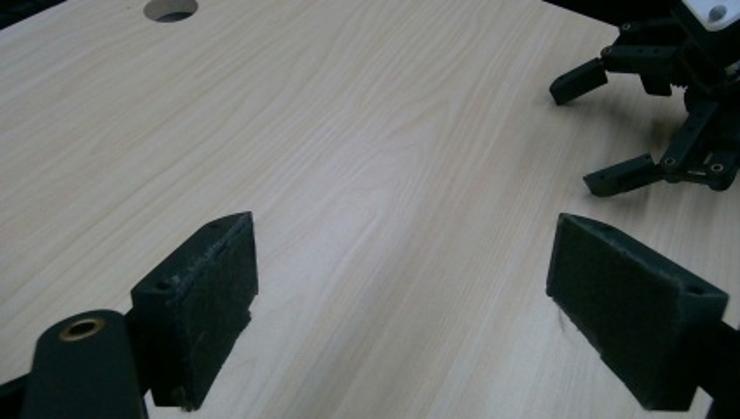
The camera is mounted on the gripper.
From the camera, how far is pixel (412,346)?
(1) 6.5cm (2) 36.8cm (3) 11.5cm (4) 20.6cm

4

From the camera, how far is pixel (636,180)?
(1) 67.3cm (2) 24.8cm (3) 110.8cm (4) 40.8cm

2

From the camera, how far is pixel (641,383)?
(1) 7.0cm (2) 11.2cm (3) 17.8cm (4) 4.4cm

1

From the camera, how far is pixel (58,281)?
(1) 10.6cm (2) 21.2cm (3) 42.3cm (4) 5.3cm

2

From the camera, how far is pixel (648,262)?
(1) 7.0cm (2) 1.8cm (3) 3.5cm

1

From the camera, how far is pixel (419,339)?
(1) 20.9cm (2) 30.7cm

1

